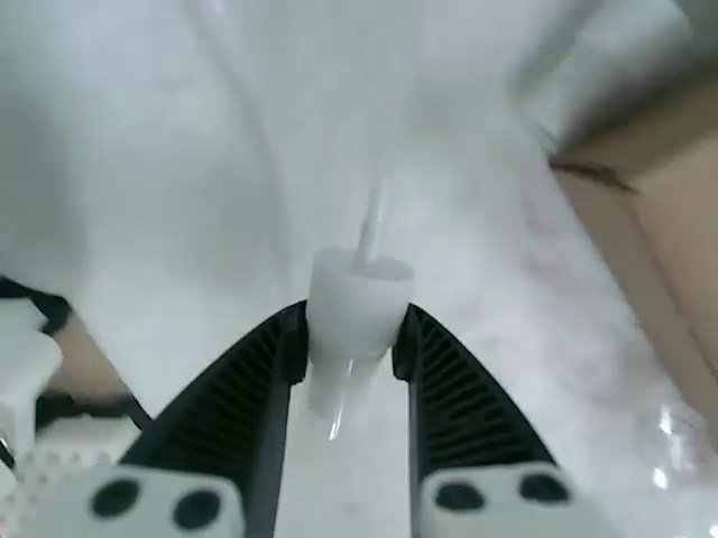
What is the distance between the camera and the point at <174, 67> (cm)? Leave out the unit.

16.5

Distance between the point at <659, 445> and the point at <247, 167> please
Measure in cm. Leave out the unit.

18.2

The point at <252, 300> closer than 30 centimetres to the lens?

yes

